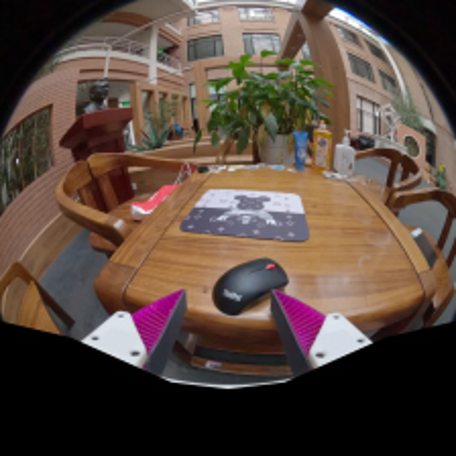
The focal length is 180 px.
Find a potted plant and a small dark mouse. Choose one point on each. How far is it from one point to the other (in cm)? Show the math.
Potted plant: at (267, 110), depth ≈ 88.7 cm
Small dark mouse: at (245, 286), depth ≈ 19.6 cm
Difference in the image plane ≈ 79.9 cm
Depth difference = 88.7 − 19.6 = 69.1 cm
Distance = √(difference in the image plane² + depth difference²) = √(79.9² + 69.1²) = 105.6 cm
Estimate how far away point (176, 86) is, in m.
5.177
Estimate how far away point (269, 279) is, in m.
0.205
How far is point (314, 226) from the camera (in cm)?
32.4
